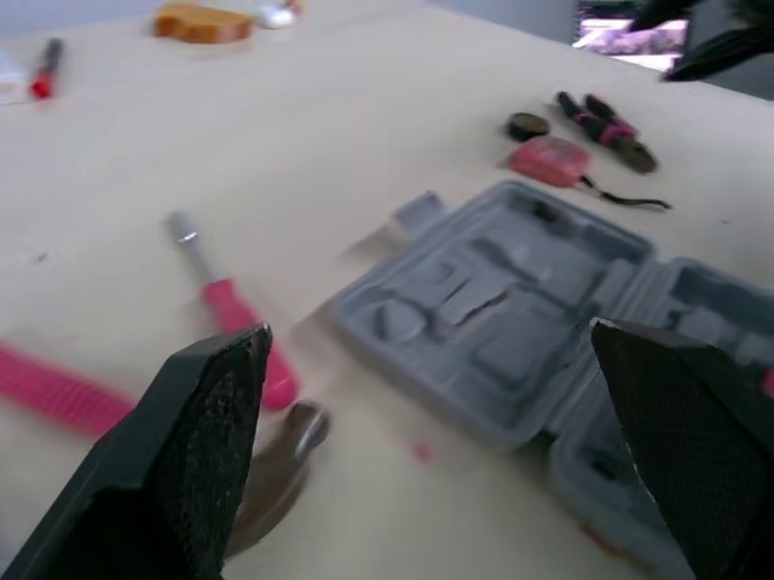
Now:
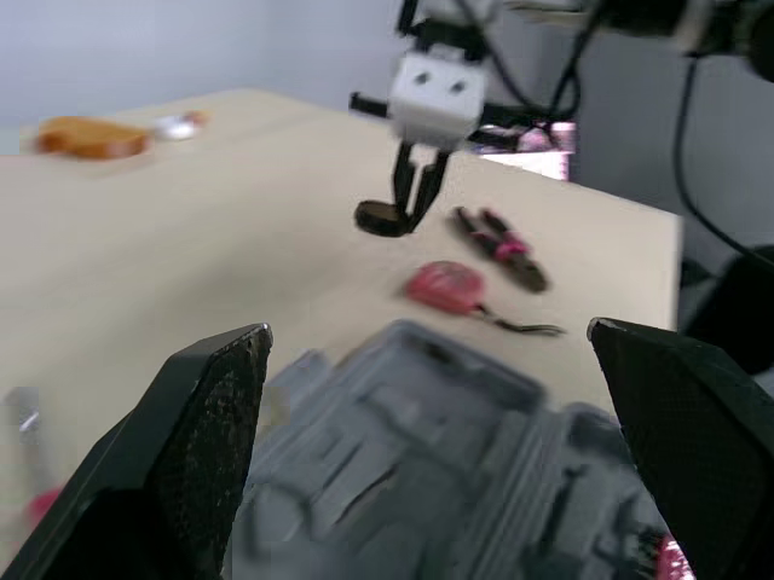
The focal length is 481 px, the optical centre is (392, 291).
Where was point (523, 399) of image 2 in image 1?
[629, 253]
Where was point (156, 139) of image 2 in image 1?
[259, 26]
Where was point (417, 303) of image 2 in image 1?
[522, 174]
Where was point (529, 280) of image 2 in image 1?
[634, 162]
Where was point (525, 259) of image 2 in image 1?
[633, 140]
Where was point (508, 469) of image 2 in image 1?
[616, 301]
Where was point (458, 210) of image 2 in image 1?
[561, 95]
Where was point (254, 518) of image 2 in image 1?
[384, 317]
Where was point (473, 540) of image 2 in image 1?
[583, 349]
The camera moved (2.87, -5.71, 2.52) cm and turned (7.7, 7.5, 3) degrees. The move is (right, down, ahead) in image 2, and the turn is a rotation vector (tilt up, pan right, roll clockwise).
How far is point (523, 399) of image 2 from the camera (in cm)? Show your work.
Match in image 1: (629, 253)
Lens distortion: small
Corrected for the turn = (629, 253) rotated by (-7.7, -7.5, -3) degrees = (554, 308)
Shift in y = 308 − 399 = -91 px
Pixels from centre = 308 − 291 = 17 px
Depth = (focal length × move down − pixels from centre × move ahead) / shift = (481 × (-5.71) − 17 × 2.52) / (-91) = (-2746.51 − 42.84) / (-91) = -2789.35 / (-91) = 30.7 cm
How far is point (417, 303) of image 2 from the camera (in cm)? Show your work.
Match in image 1: (522, 174)
Lens distortion: small
Corrected for the turn = (522, 174) rotated by (-7.7, -7.5, -3) degrees = (450, 238)
Shift in y = 238 − 303 = -65 px
Pixels from centre = 238 − 291 = -53 px
Depth = (focal length × move down − pixels from centre × move ahead) / shift = (481 × (-5.71) − (-53) × 2.52) / (-65) = (-2746.51 − (-133.56)) / (-65) = -2612.95 / (-65) = 40.2 cm
